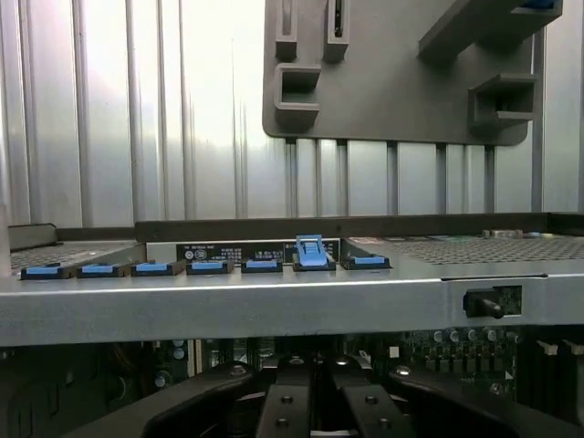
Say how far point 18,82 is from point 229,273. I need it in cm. 26.1 cm
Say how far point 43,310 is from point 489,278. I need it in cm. 14.3 cm
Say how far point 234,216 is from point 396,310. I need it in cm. 18.3 cm
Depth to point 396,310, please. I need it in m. The depth is 0.114 m.
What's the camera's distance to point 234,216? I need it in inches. It's roughly 10.9 in from the lens.
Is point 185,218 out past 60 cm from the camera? no
